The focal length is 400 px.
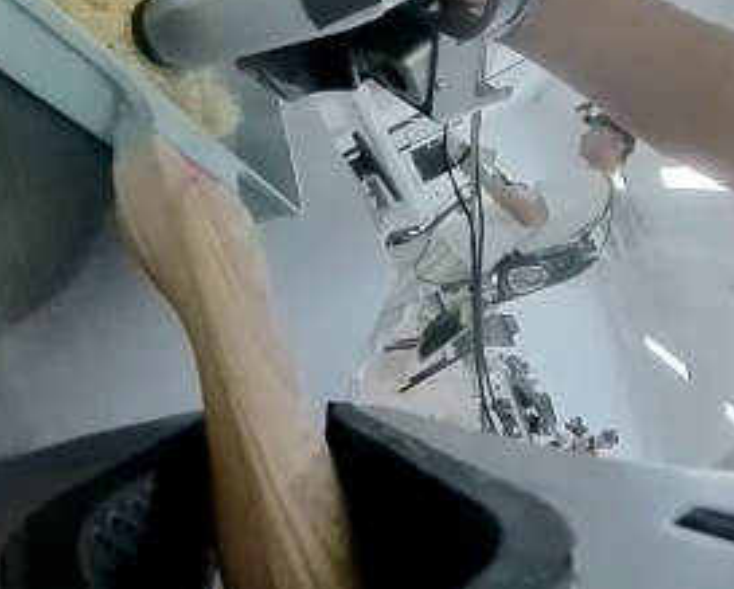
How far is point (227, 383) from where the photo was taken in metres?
0.079

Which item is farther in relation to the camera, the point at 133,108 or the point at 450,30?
the point at 450,30

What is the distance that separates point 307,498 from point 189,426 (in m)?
0.033

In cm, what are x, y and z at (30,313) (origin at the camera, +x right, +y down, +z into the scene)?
(-8.2, 0.8, 8.0)

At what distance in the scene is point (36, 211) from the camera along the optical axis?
0.088 m

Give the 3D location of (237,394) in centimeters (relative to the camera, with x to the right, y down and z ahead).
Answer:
(-2.5, 2.0, 7.8)

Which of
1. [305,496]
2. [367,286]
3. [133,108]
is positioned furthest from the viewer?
[367,286]

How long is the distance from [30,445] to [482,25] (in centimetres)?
19.0

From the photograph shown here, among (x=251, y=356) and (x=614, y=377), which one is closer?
(x=251, y=356)

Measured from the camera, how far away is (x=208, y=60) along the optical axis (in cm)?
9.8

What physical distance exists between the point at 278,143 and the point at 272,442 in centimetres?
16.9

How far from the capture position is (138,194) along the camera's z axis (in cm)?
9.0

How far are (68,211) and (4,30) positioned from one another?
0.187 feet

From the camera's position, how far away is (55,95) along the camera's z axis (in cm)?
9.0

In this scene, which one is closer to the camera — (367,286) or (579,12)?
(579,12)

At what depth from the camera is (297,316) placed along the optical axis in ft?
0.763

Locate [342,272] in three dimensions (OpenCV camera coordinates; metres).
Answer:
(-0.020, -0.018, 0.344)

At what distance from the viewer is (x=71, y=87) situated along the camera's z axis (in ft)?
0.292

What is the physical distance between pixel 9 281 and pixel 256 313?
64mm

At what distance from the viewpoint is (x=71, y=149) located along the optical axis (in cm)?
10.5

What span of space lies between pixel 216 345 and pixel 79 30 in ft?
0.298

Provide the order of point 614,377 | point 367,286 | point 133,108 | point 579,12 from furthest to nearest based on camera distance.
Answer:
point 614,377 > point 367,286 > point 579,12 > point 133,108

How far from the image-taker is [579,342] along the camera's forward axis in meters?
4.020
